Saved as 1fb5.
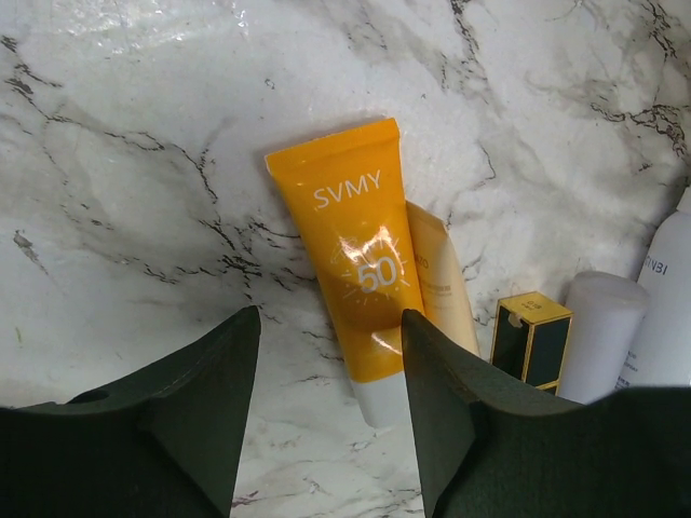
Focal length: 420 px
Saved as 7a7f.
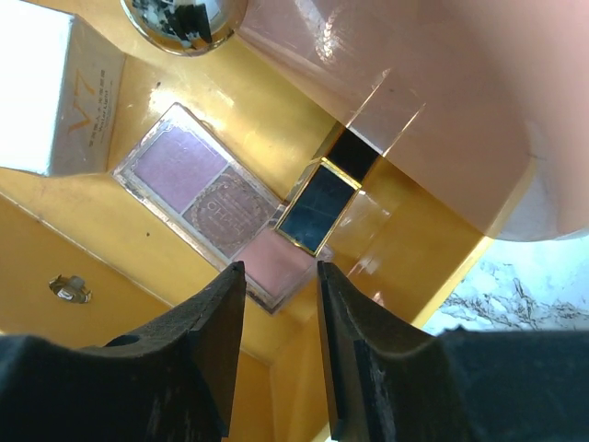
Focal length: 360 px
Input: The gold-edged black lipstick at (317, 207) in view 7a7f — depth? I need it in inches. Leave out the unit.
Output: 6.1
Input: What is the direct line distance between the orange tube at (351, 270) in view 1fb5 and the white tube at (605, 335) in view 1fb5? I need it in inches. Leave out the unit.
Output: 5.0
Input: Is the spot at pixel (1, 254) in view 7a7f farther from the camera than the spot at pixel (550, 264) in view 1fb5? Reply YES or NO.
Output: NO
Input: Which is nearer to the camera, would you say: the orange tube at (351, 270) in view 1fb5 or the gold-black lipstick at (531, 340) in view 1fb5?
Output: orange tube
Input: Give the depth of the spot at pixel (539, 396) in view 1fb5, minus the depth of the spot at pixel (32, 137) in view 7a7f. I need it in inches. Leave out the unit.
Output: -1.9
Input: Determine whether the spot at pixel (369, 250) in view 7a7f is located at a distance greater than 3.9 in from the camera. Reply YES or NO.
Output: YES
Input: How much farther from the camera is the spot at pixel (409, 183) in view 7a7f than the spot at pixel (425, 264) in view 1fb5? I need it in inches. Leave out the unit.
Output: 1.5
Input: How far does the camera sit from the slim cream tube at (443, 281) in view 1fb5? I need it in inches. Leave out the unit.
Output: 6.0
